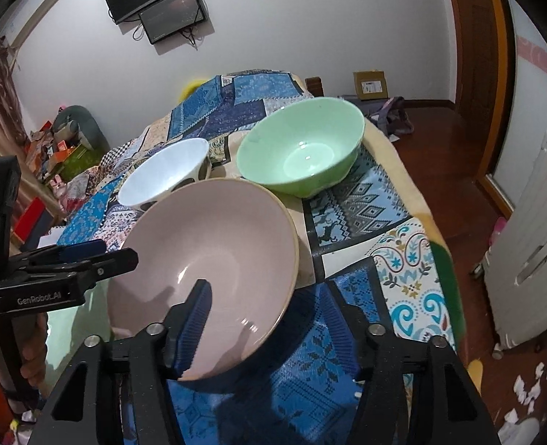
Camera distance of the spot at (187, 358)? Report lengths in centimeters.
around 6.8 cm
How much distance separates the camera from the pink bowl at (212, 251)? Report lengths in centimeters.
around 20.5 cm
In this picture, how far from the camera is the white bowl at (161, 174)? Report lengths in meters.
around 0.315 m
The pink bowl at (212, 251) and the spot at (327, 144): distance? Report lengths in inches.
around 7.0 in
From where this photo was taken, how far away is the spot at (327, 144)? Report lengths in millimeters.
around 254 mm
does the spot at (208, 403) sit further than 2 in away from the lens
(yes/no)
yes
